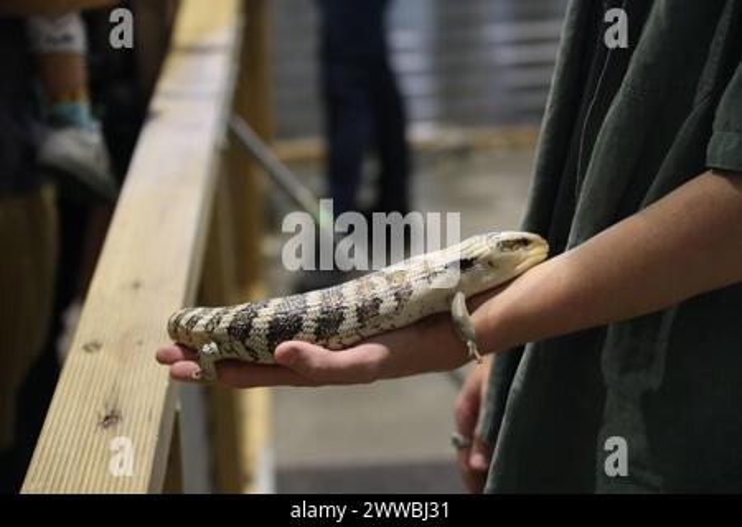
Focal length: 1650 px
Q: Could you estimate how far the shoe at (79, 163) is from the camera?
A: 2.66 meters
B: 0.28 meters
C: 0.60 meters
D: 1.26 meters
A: A: 2.66 meters
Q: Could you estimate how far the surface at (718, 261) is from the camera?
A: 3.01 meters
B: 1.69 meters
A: B: 1.69 meters
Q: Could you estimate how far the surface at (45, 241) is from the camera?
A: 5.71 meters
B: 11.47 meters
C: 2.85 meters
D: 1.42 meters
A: C: 2.85 meters
